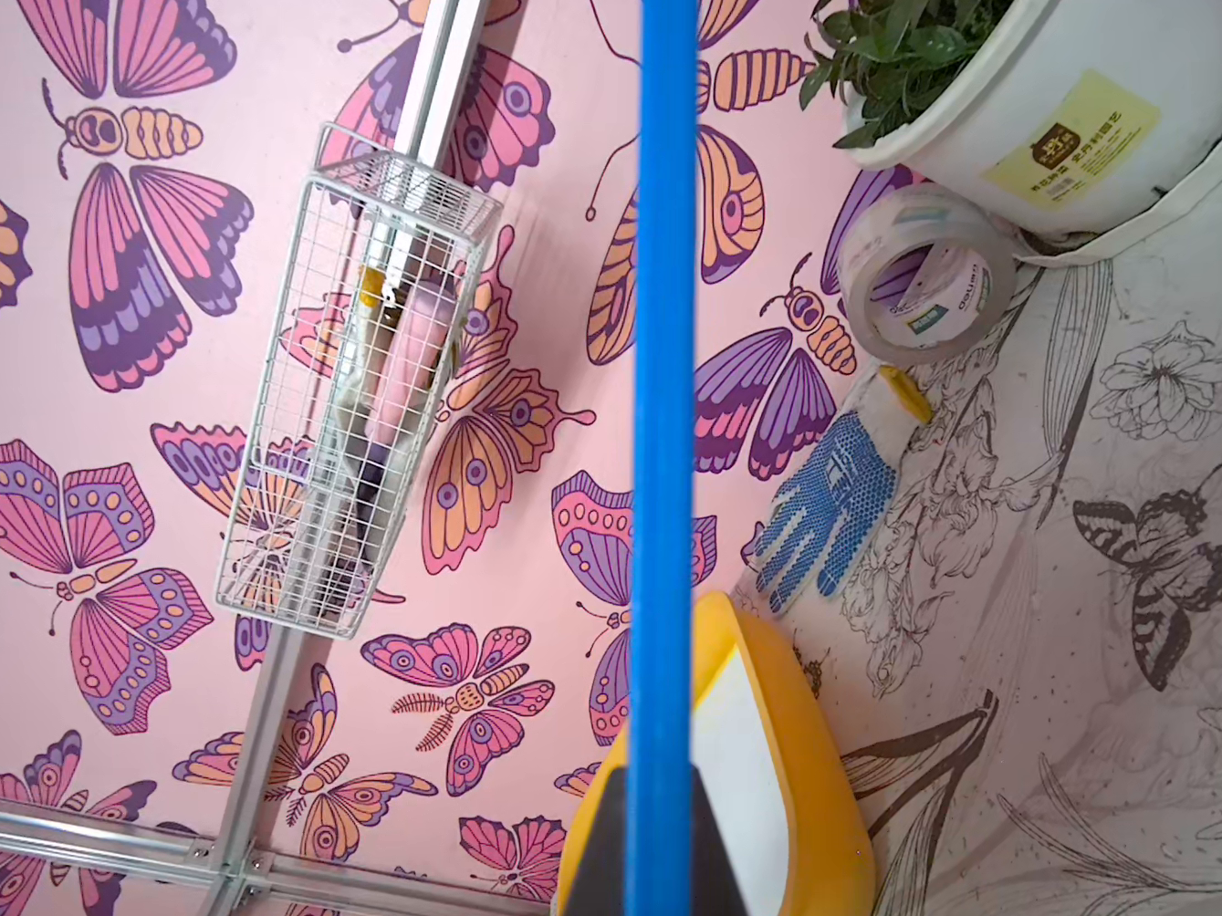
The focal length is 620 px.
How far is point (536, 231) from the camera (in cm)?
49.3
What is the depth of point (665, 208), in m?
0.061
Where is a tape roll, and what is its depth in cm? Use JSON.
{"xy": [917, 278], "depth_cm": 50.8}
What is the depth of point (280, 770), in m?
0.702
